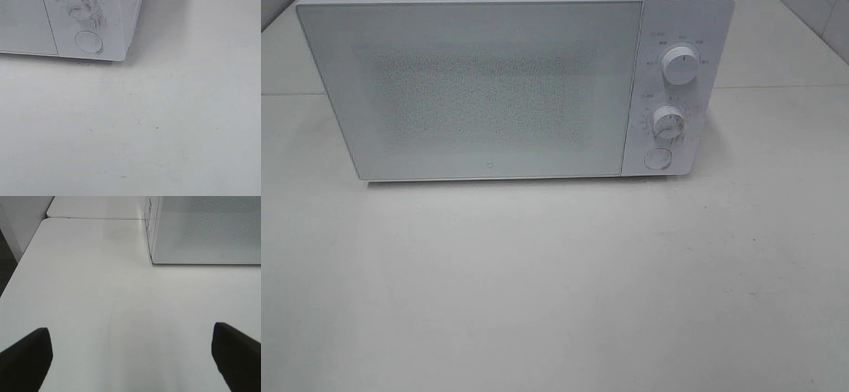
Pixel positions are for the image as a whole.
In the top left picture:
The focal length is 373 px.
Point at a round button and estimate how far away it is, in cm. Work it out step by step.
Pixel: (89, 41)
Opposite edges: (76, 42), (101, 42)
Span in pixels = 101 − 76 = 25 px
True span ≈ 3.4 cm
Distance from the camera = focal length × true span / span in pixels = 373 × 3.4 / 25 = 50.7 cm
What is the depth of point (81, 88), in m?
0.51
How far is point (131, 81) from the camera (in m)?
0.52
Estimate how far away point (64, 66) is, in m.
0.53
